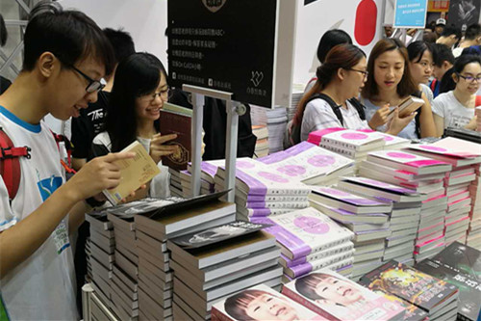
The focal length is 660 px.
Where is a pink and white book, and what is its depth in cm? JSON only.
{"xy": [341, 298], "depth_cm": 108.1}
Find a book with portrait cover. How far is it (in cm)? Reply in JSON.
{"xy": [261, 307], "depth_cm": 104.6}
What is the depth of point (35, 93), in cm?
125.1
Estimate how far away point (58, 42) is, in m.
1.242
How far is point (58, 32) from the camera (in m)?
1.240
